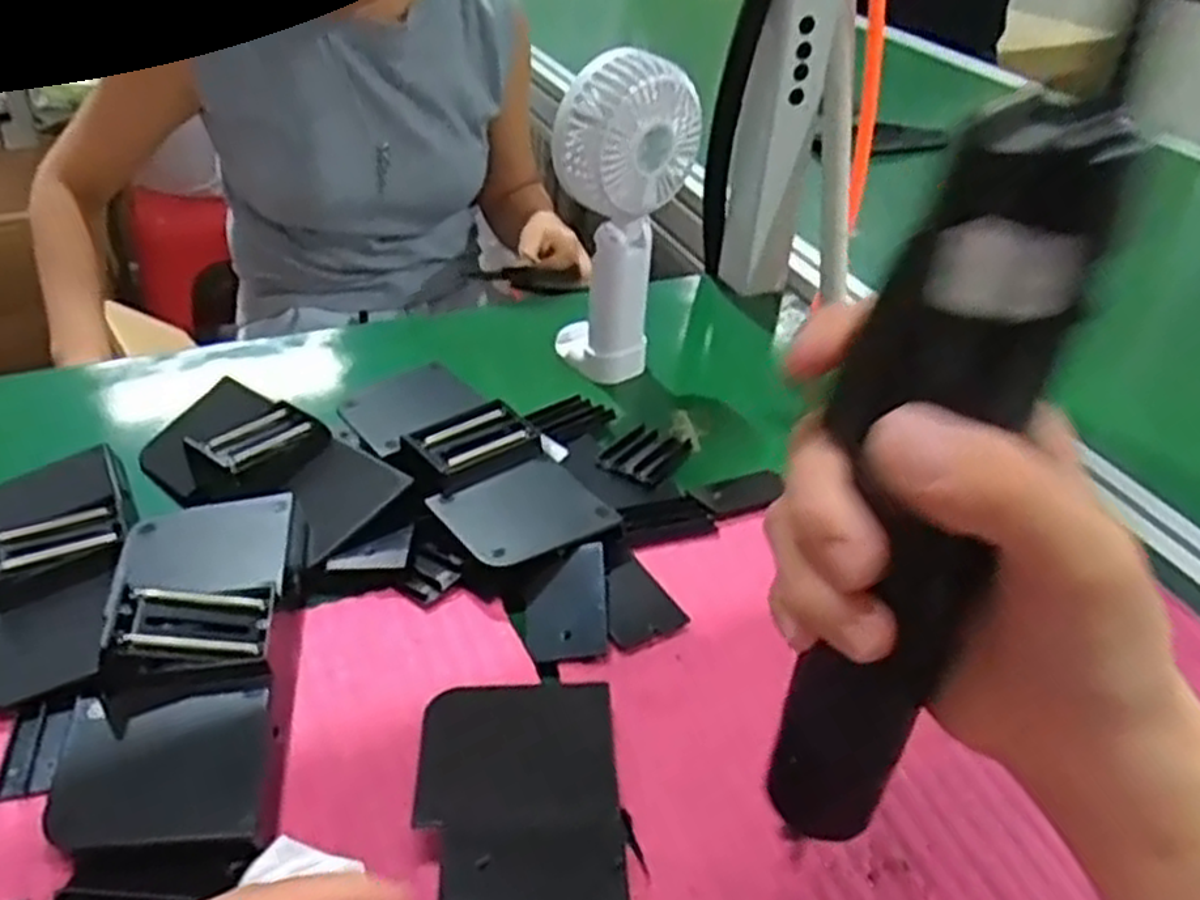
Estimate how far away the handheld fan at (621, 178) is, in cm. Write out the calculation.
Edges: (647, 50), (570, 366)
Actual size: about 19.8 cm
Size in pixels = sqrt((647 - 570)^2 + (366 - 50)^2) = 325 px
Focal length: about 940 px
Depth = focal length * actual size / size in pixels = 940 * 19.8 / 325 = 57.3 cm
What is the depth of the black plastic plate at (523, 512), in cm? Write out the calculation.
Edges: (425, 501), (620, 522)
Actual size: about 9.3 cm
Size in pixels = sqrt((620 - 425)^2 + (522 - 501)^2) = 196 px
Depth = focal length * actual size / size in pixels = 940 * 9.3 / 196 = 44.6 cm
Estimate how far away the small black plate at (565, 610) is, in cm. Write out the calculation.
Edges: (580, 545), (580, 660)
Actual size: about 5.2 cm
Size in pixels = 660 - 545 = 115 px
Depth = focal length * actual size / size in pixels = 940 * 5.2 / 115 = 42.5 cm
